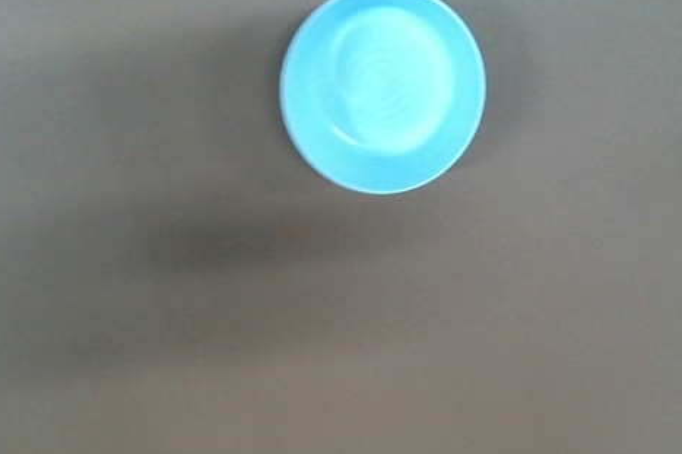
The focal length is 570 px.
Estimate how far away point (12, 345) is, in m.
0.483
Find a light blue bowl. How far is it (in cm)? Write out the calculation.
Pixel: (381, 78)
Opposite edges: (281, 89), (485, 89)
Span in the image = 485 - 281 = 204 px
Physical span ~ 12.6 cm
Distance from the camera = focal length * physical span / span in the image = 570 * 12.6 / 204 = 35.2 cm
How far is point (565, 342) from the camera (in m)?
0.467
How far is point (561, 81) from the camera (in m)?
0.367
